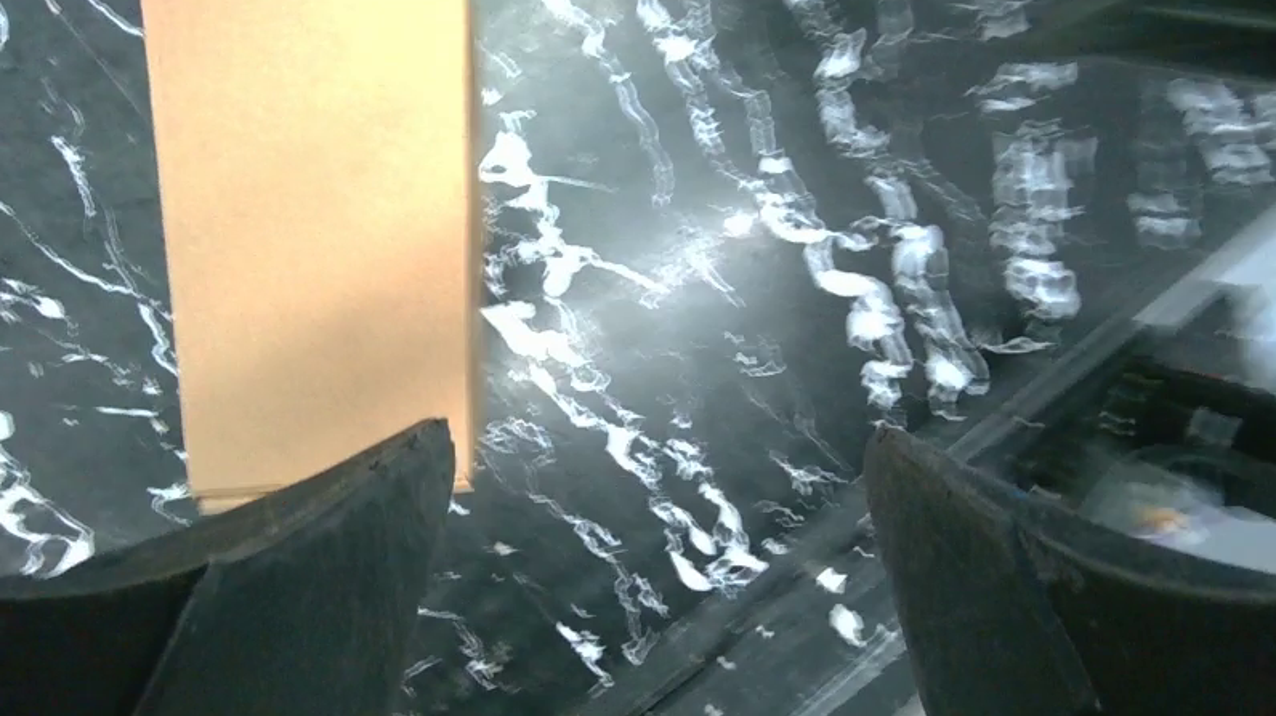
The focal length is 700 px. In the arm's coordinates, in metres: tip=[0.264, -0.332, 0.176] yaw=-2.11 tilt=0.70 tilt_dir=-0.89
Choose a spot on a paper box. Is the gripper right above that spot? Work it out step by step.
Paper box: at (313, 228)
Where the gripper would land: (554, 311)
Gap right in the picture: about -0.084 m
Gap up in the picture: about 0.039 m
Picture right, in the arm's axes = (cos(yaw), sin(yaw)) = (cos(-2.11), sin(-2.11)) = (-0.513, -0.858)
Picture up, in the arm's axes = (-sin(yaw), cos(yaw)) = (0.858, -0.513)
Move = gap right * picture right + gap up * picture up = -0.084 * (-0.513, -0.858) + 0.039 * (0.858, -0.513) = (0.077, 0.052) m
Goal = tip + move = (0.264, -0.332) + (0.077, 0.052) = (0.341, -0.280) m
Length of the move = sqrt(0.077^2 + 0.052^2) = 0.093 m
Lined up (within 0.02 m)? 0.093 >= 0.02, so no
